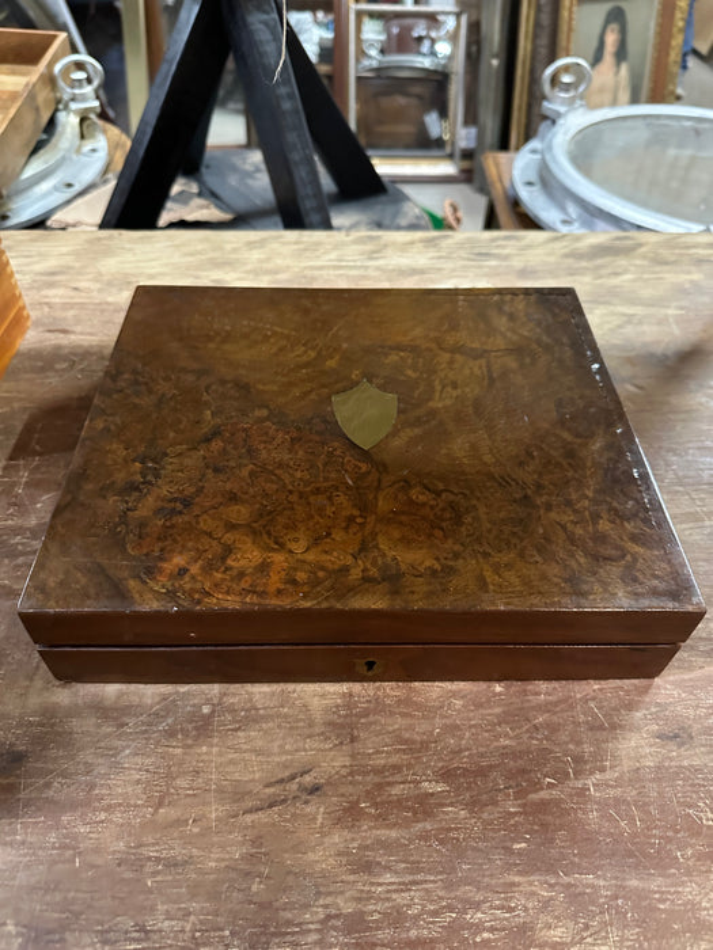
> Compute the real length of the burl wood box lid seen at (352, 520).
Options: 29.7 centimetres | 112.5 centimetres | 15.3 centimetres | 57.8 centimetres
29.7 centimetres
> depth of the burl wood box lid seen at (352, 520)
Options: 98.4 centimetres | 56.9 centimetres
56.9 centimetres
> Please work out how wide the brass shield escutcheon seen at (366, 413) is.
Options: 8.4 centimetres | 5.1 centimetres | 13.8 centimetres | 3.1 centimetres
3.1 centimetres
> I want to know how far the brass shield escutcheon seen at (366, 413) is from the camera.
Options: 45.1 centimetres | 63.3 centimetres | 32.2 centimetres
63.3 centimetres
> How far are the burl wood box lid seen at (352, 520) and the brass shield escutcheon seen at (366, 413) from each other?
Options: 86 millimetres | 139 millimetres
86 millimetres
